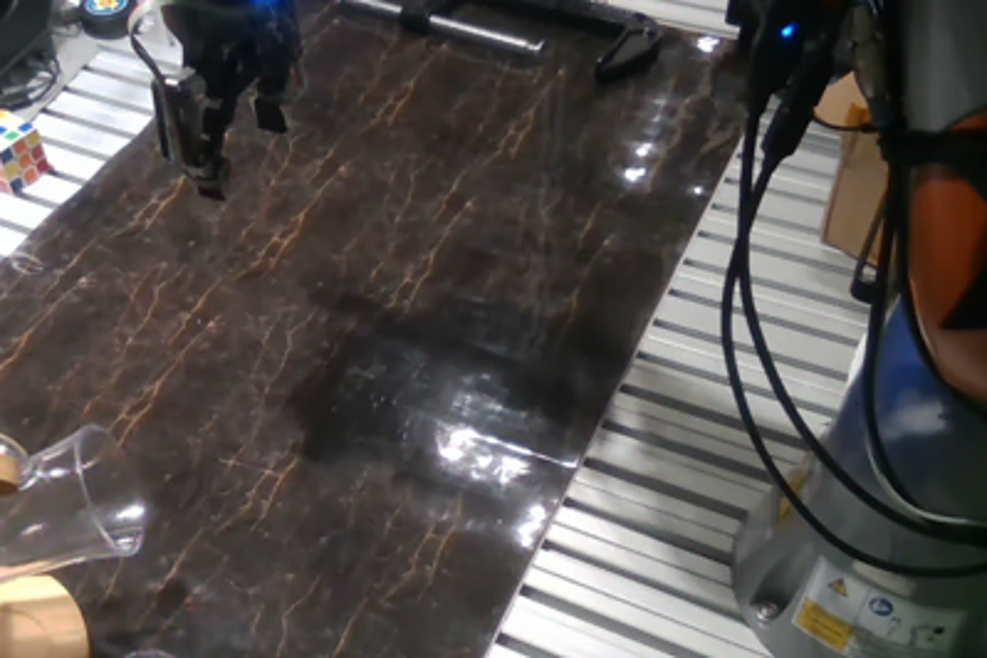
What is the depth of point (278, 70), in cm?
80.0
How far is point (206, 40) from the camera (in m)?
0.72
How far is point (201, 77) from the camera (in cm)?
73.4
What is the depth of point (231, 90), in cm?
75.3
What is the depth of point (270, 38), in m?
0.82
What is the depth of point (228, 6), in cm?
70.2
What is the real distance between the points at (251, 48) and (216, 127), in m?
0.06
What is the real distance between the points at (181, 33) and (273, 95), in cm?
12.1
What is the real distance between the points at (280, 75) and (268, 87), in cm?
1.9
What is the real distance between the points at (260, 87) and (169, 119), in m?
0.12
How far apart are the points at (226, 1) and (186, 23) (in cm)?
3.2
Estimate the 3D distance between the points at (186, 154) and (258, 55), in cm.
8.6
